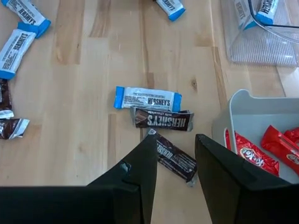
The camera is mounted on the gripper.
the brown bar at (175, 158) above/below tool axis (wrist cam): Down: 9.3 cm.
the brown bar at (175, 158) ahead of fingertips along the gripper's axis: 12.8 cm.
